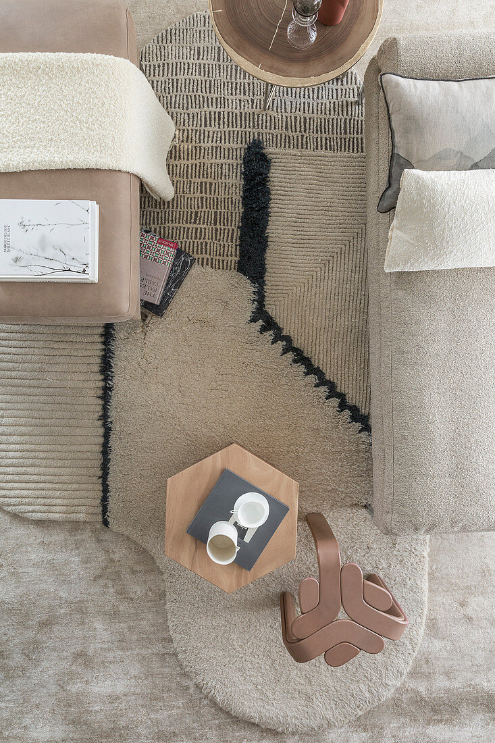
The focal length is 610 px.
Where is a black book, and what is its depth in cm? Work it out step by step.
Pixel: (223, 513)
Endpoints: (208, 495), (268, 541)
Span in the image = sqrt((268 - 208)**2 + (541 - 495)**2) = 76 px
Actual span ~ 21.3 cm
Depth = focal length * actual span / span in the image = 610 * 21.3 / 76 = 171.0 cm
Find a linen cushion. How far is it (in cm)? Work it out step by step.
Pixel: (443, 221)
Endpoints: (384, 266), (494, 184)
Span in the image = sqrt((494 - 384)**2 + (266 - 184)**2) = 137 px
Actual span ~ 35.1 cm
Depth = focal length * actual span / span in the image = 610 * 35.1 / 137 = 156.3 cm
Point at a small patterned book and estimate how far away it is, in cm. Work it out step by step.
Pixel: (154, 265)
Endpoints: (150, 303), (157, 235)
Span in the image = sqrt((157 - 150)**2 + (303 - 235)**2) = 68 px
Actual span ~ 22.1 cm
Depth = focal length * actual span / span in the image = 610 * 22.1 / 68 = 198.2 cm
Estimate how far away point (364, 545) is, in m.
2.000
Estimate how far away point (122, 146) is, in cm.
161.0
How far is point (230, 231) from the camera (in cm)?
200.9
